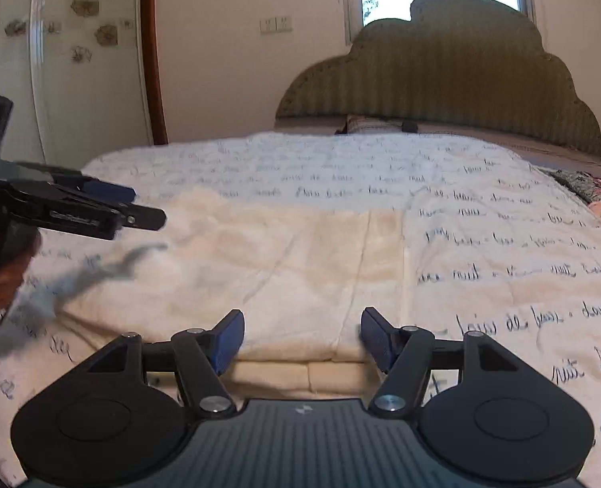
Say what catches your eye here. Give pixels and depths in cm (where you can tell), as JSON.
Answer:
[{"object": "pillow", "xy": [370, 124], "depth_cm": 121.5}, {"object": "bedspread", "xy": [485, 227], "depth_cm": 32.8}, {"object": "green scalloped headboard", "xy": [446, 71], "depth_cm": 121.7}, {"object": "pants", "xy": [306, 250]}]

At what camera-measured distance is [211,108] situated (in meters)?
1.545

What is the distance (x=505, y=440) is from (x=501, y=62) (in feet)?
5.967

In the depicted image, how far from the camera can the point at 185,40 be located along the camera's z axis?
134.2 centimetres

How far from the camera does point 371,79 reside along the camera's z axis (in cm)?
131.0

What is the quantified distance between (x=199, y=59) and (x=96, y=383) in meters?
1.808

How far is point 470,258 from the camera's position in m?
0.272

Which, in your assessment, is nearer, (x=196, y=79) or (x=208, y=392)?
(x=208, y=392)

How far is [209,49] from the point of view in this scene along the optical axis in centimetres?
136.5

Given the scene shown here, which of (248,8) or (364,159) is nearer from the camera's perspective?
(364,159)

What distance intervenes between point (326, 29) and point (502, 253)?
1484 millimetres

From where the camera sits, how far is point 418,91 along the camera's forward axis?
4.277ft

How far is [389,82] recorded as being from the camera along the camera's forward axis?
130.4cm

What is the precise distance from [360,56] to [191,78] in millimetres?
952

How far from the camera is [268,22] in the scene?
126.2 centimetres

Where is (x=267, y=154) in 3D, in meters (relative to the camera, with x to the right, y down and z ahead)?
(-0.075, -0.203, 0.655)

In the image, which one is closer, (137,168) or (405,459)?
(405,459)

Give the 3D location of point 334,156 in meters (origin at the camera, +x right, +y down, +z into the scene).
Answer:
(0.072, -0.184, 0.609)
